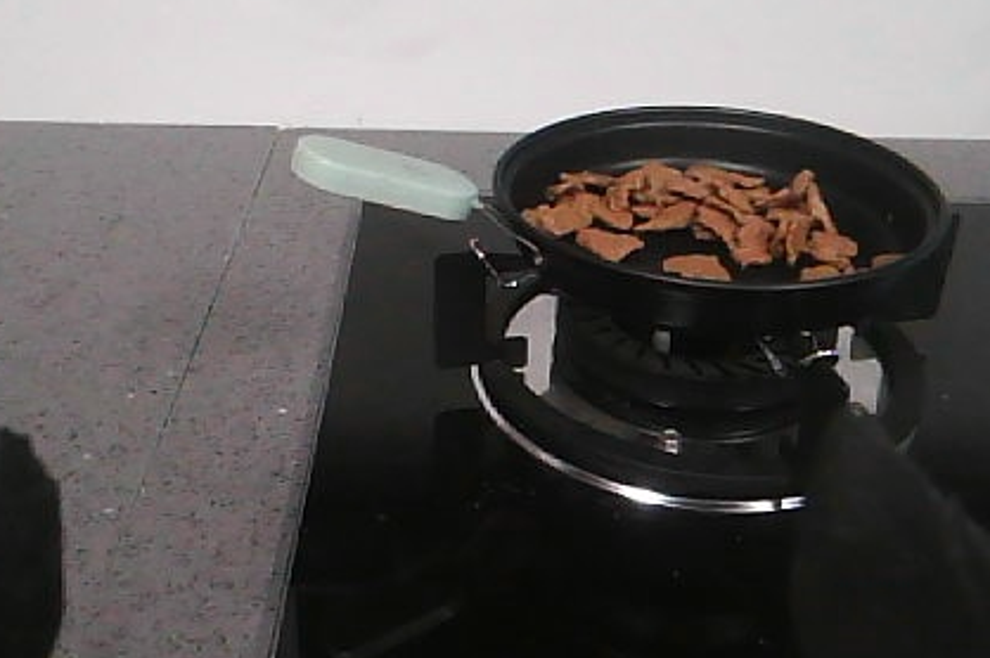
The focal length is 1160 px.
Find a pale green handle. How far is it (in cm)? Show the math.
Location: (368, 173)
Edge pixels: (295, 156), (479, 200)
Apparent size = sqrt((479 - 295)^2 + (200 - 156)^2) = 189 px
True size ≈ 6.4 cm
Depth = focal length * true size / apparent size = 1160 * 6.4 / 189 = 39.3 cm
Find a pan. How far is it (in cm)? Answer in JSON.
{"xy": [882, 197], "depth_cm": 45.5}
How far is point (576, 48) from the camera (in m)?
0.691
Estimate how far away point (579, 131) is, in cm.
49.7
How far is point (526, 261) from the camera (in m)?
0.436
